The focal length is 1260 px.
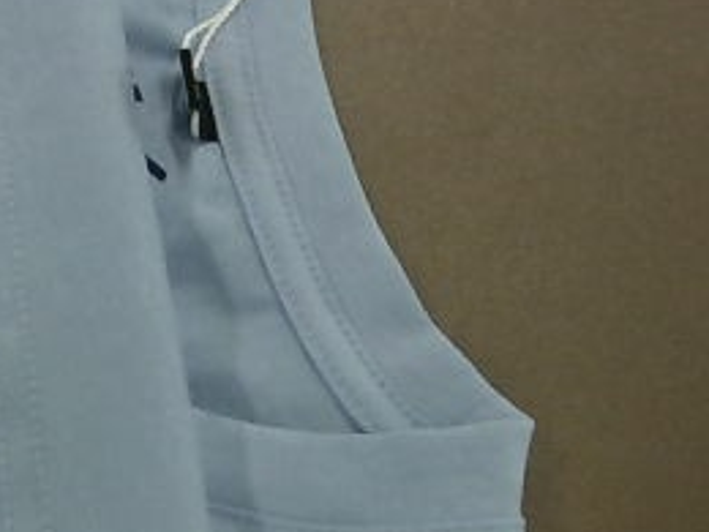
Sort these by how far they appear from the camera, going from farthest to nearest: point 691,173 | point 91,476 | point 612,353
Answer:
point 691,173 → point 612,353 → point 91,476

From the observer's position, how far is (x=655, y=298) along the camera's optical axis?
25.0cm

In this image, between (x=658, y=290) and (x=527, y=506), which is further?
(x=658, y=290)

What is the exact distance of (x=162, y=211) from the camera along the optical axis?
0.812 ft

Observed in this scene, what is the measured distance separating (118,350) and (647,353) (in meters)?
0.100

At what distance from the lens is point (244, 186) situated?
25.2 cm

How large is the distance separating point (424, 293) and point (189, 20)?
0.080 m

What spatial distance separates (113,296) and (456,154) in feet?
0.250

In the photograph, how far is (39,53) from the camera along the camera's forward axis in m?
0.262

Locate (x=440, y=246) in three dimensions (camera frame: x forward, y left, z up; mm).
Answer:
(251, -17, 4)

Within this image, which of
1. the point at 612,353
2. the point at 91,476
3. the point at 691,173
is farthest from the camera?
the point at 691,173

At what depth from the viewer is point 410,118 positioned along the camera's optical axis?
26.4cm

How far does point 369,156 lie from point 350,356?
0.045 m

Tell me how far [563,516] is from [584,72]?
98 mm

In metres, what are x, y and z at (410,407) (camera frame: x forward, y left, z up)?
(0.233, -0.010, -0.026)

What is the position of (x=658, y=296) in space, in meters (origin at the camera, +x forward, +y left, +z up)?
(0.250, -0.058, -0.006)

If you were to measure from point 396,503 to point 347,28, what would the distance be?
0.106 metres

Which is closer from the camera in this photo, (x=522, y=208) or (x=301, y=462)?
(x=301, y=462)

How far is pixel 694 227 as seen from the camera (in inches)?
10.18

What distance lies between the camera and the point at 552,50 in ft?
0.906

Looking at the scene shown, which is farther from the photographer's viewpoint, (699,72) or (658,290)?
(699,72)

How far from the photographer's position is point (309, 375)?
234 mm

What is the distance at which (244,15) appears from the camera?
27.3cm
